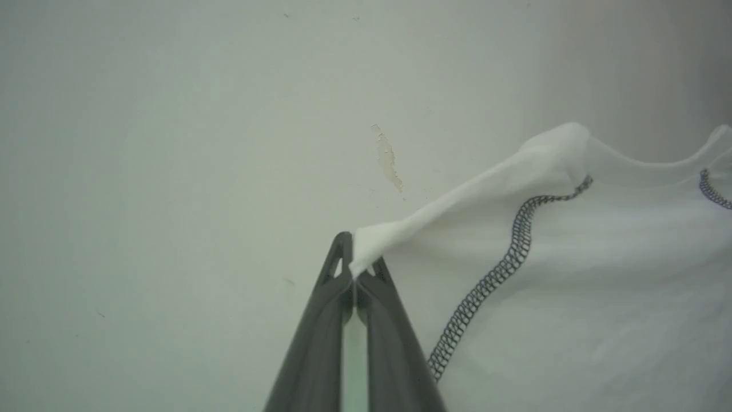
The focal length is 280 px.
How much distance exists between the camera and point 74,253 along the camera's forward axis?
27.2 centimetres

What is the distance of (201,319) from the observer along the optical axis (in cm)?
29.6

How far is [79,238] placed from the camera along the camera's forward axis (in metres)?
0.272

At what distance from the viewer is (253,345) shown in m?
0.300

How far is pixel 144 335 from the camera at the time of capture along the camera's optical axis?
0.289 meters

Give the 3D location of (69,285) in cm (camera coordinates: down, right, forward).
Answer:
(8.7, -29.7, 27.2)

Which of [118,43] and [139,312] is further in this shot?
[139,312]

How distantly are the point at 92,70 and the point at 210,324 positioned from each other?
25.1 centimetres

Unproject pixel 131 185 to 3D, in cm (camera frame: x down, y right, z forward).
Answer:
(-1.5, -23.2, 27.7)

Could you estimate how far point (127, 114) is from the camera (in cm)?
20.8

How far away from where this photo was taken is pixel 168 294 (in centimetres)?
28.7

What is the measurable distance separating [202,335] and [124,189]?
17.1 cm

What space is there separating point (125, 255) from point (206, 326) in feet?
0.362

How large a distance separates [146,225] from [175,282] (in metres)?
0.065

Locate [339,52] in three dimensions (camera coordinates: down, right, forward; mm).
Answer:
(-107, -17, 203)

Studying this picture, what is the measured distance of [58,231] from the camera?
26.8cm

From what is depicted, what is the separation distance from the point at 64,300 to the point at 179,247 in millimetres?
125

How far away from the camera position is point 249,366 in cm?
29.8

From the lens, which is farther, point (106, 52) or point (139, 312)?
point (139, 312)

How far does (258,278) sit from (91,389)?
21.0cm
